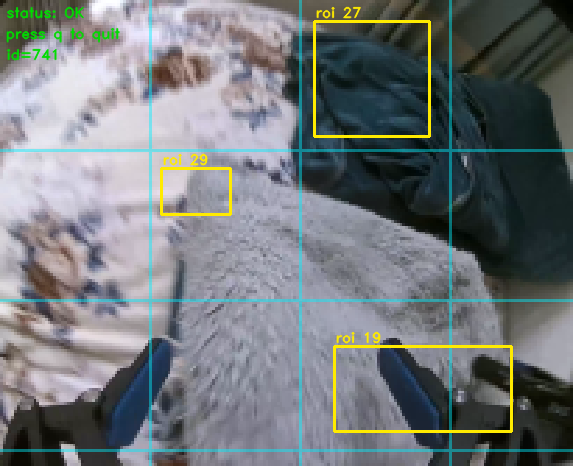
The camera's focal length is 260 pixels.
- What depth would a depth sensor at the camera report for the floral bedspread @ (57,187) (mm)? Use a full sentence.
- From the viewpoint of this photo, the floral bedspread @ (57,187) is 283 mm away.
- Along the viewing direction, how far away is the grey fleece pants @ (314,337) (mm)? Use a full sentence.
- The camera is separated from the grey fleece pants @ (314,337) by 139 mm.
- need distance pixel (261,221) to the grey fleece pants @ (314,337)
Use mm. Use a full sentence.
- distance from pixel (261,221) to the grey fleece pants @ (314,337) is roughly 87 mm
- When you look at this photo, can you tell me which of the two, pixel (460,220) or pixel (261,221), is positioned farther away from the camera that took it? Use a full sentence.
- Comparing pixel (261,221) and pixel (460,220), the more distant object is pixel (460,220).
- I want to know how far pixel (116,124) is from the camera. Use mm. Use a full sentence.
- The depth of pixel (116,124) is 356 mm.
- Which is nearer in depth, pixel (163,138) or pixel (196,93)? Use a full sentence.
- From the camera's viewpoint, the closer of pixel (163,138) and pixel (196,93) is pixel (163,138).
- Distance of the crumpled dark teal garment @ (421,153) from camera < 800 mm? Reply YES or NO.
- YES
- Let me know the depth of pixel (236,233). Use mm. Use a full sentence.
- The scene depth at pixel (236,233) is 172 mm.
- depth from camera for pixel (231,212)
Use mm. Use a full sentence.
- Pixel (231,212) appears at a camera distance of 184 mm.
